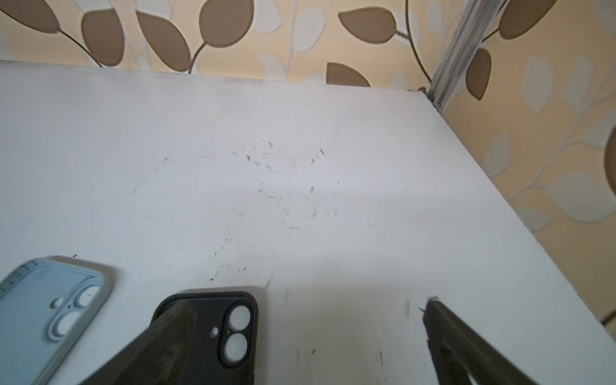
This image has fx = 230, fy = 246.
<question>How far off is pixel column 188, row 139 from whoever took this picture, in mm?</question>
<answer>311 mm.</answer>
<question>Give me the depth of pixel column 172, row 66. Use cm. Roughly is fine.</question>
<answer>45 cm.</answer>
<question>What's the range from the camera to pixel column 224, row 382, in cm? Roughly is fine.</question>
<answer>15 cm.</answer>
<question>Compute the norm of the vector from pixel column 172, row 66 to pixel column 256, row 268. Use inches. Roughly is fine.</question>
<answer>17 in.</answer>
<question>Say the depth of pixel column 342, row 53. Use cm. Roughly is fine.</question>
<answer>45 cm.</answer>
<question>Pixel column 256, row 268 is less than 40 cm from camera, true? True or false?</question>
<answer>True.</answer>
